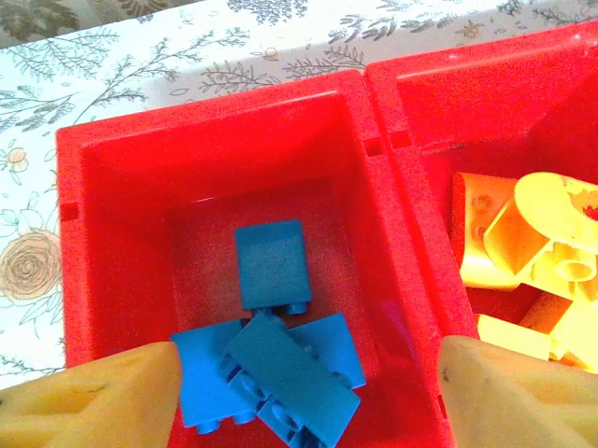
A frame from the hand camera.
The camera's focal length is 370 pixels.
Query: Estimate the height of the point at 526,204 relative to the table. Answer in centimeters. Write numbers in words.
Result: Six centimetres.
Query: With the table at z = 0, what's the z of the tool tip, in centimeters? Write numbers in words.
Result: Ten centimetres.
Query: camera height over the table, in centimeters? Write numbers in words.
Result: Twenty centimetres.
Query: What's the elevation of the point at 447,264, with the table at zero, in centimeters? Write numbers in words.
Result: Eight centimetres.
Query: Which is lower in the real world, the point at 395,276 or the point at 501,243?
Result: The point at 501,243.
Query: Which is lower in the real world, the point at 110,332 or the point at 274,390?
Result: The point at 274,390.
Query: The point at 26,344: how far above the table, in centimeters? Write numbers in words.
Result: Zero centimetres.
